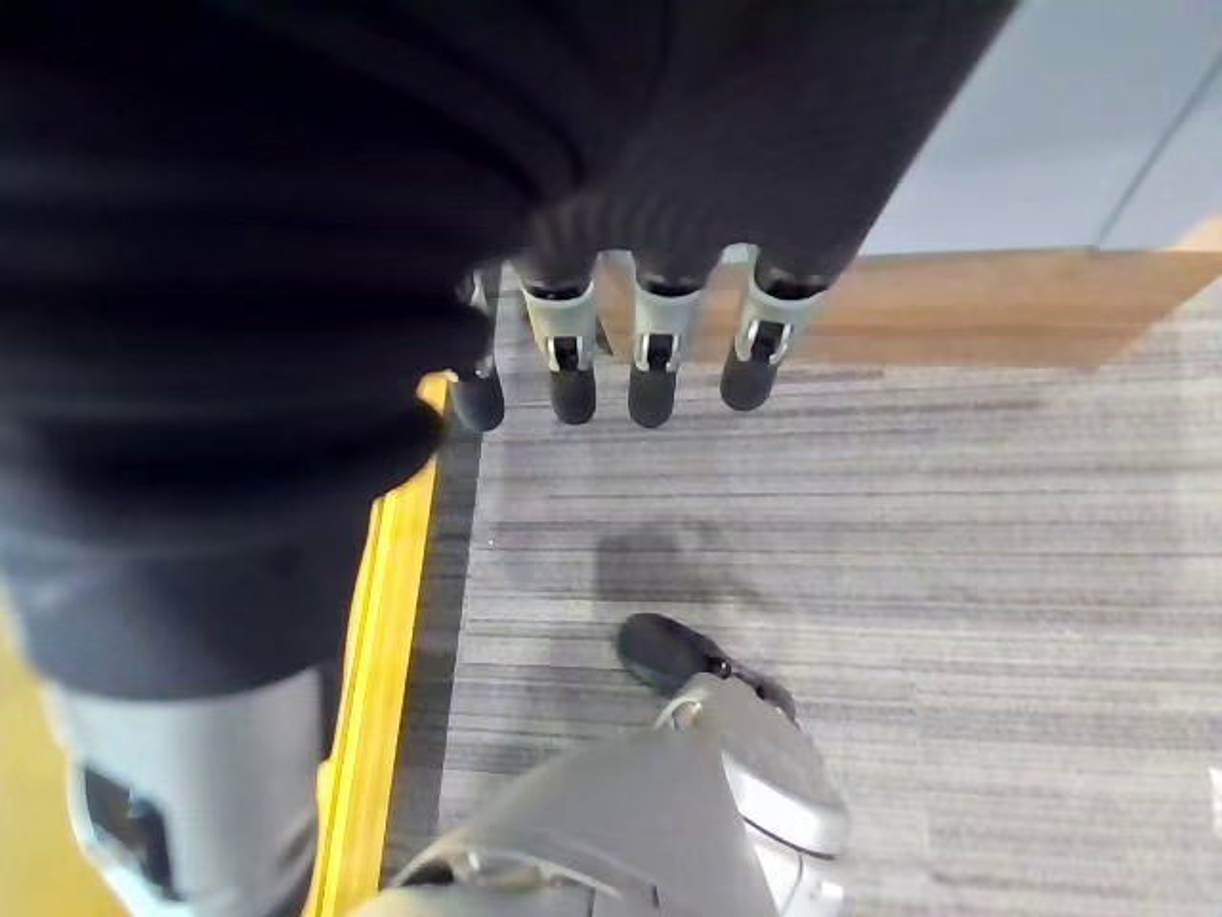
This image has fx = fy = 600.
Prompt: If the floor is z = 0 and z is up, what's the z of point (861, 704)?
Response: 0.0 centimetres

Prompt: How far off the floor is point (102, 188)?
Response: 61.3 centimetres

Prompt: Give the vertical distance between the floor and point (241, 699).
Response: 58.3 centimetres

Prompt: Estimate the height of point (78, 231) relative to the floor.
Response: 61.2 centimetres

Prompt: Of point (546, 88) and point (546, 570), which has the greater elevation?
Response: point (546, 88)

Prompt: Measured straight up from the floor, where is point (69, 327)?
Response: 60.9 centimetres

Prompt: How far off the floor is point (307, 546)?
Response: 58.6 centimetres

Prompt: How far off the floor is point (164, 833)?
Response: 57.9 centimetres

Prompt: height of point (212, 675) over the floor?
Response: 58.7 centimetres

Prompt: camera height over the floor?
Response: 64.2 centimetres

